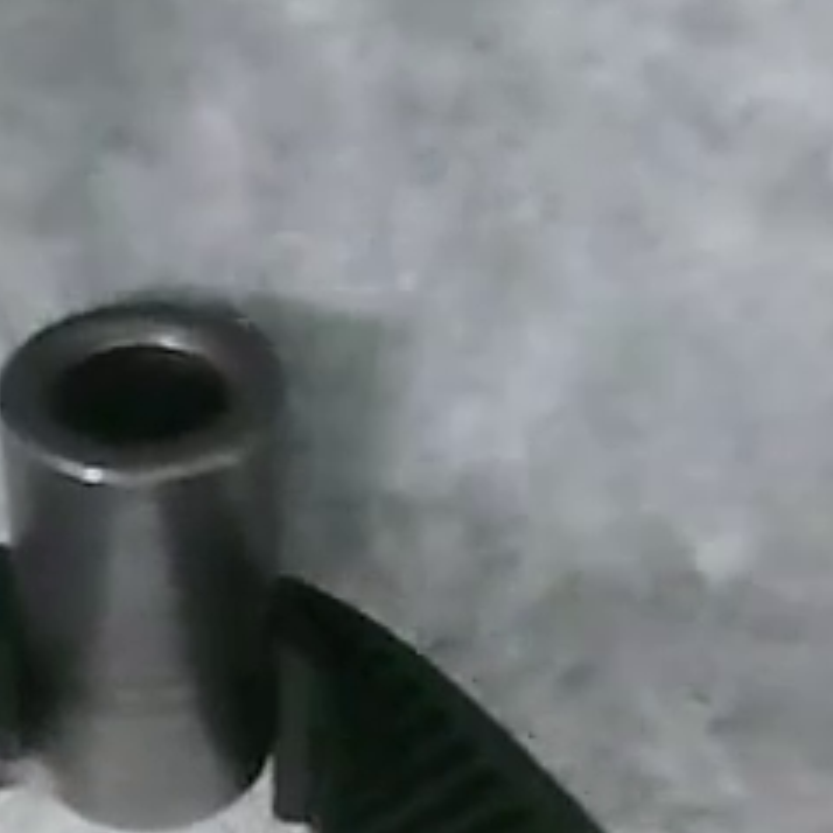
Looking at this picture, how long is the dark sleeve?
The true length of the dark sleeve, not its pixel size, is 3.9 centimetres.

Does the dark sleeve measure wider than 4 centimetres across?
No.

